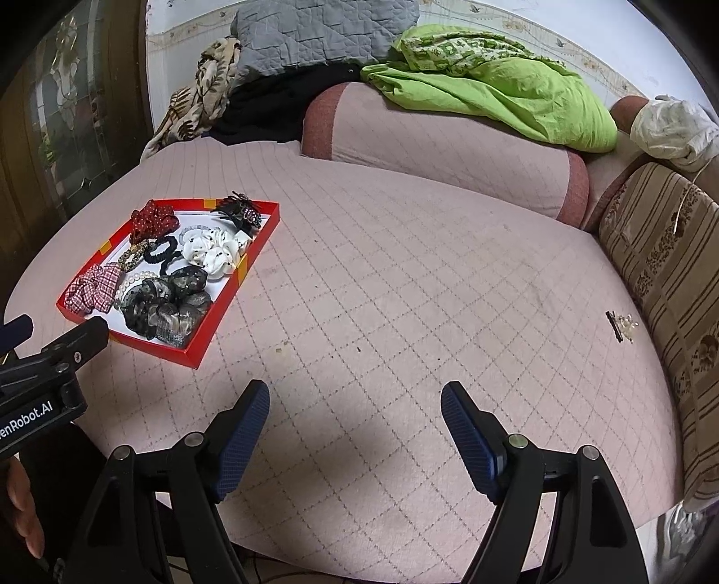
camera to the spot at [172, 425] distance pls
around 0.187 m
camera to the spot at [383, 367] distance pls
around 0.251 m
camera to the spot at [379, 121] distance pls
around 0.550 m
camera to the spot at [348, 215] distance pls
around 0.422 m
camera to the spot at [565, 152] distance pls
around 0.490 m
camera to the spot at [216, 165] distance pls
around 0.536 m
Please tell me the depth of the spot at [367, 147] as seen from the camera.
around 0.592 m
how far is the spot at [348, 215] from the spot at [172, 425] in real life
around 0.374 m
